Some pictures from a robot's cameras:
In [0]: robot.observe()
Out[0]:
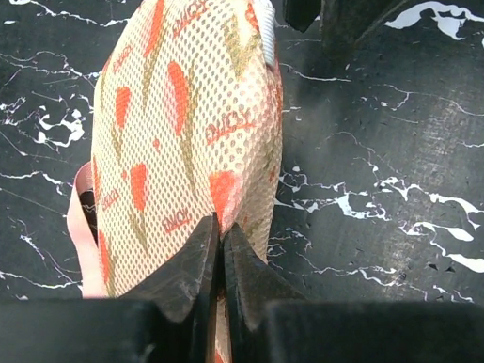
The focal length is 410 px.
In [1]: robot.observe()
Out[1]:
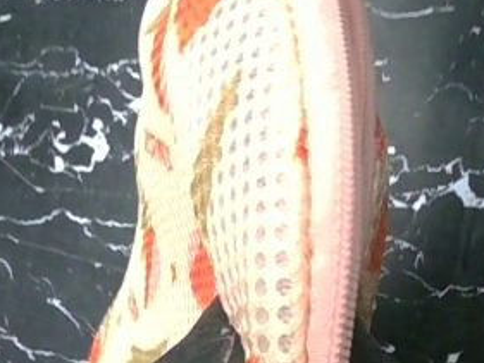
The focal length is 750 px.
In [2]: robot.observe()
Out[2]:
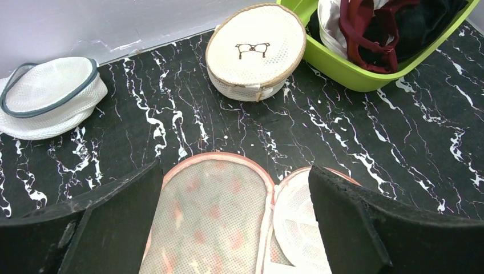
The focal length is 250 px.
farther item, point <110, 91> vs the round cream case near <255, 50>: Point <110, 91>
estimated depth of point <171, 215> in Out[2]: 38.0cm
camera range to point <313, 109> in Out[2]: 45.5cm
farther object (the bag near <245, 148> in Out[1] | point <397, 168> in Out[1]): Point <397, 168> in Out[1]
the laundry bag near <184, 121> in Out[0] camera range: 14.9cm
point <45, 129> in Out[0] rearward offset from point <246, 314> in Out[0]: 24.2cm
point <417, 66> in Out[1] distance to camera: 34.3cm
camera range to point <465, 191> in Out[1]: 32.3cm
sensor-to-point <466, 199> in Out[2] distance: 38.2cm
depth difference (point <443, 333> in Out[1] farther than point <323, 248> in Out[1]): 21.5cm
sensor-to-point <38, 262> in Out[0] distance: 29.7cm
